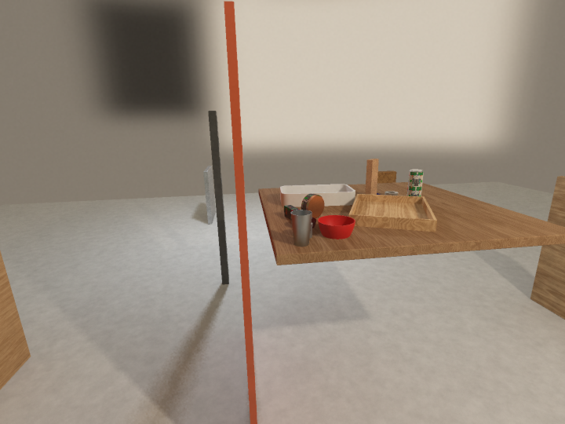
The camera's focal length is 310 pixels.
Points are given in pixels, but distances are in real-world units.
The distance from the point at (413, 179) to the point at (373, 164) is 7.0 inches.
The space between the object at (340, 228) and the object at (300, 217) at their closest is 2.0 inches.
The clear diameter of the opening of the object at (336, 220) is 4.1 inches.
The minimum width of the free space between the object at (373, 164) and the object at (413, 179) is 5.6 inches.
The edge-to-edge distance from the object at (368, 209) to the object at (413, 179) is 0.5 inches.
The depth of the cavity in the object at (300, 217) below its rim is 3.2 inches.
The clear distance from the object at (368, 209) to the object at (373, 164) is 2.9 inches.
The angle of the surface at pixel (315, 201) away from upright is 1 degree.
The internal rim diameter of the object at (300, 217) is 2.1 inches.
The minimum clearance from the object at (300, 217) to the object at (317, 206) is 7.4 inches.
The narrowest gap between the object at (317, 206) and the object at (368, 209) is 3.7 inches.
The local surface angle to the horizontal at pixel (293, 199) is 90 degrees.
